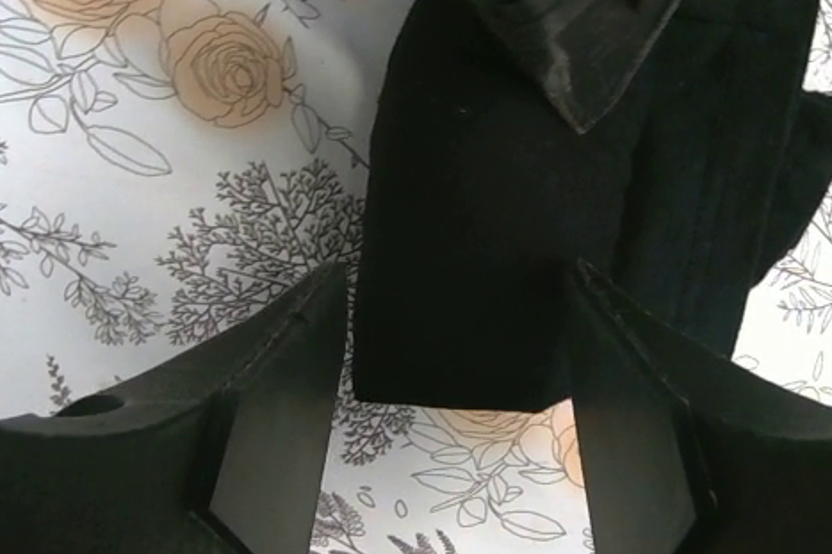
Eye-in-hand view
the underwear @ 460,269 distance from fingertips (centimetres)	1.1
